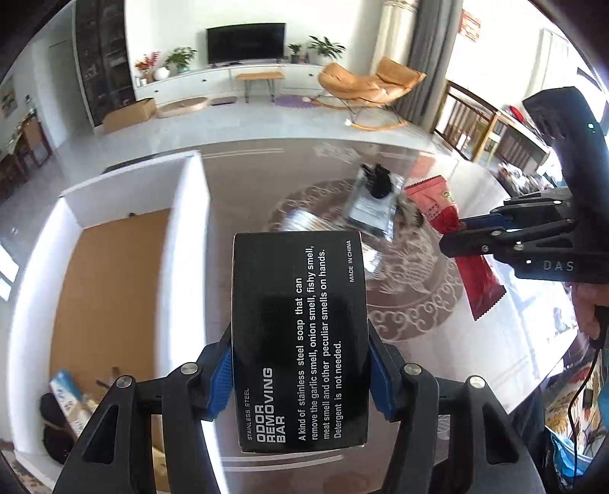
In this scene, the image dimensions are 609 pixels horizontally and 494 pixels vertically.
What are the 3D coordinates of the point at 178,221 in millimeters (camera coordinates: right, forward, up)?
(-144, 252, 51)

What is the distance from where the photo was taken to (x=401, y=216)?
1.420ft

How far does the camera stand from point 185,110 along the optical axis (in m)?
1.99

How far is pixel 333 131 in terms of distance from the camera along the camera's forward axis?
1864mm

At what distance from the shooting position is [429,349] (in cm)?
28.6

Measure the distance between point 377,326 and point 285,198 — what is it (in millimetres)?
277

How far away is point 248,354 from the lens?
92mm

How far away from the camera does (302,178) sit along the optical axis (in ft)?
1.54

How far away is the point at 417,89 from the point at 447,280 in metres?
2.87

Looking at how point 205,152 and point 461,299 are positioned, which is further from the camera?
point 205,152

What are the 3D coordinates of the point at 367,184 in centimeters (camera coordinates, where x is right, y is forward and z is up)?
(13.8, 44.7, 16.2)

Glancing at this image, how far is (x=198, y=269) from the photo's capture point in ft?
1.05

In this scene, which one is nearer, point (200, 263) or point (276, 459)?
point (276, 459)

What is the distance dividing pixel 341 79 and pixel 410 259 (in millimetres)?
2151

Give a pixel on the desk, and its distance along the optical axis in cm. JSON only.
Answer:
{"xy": [244, 198], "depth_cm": 42.3}

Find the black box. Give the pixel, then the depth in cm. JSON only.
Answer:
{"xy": [301, 334], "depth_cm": 9.5}

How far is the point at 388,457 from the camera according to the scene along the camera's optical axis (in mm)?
201

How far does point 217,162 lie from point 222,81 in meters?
2.57

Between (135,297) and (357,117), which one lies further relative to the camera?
(357,117)
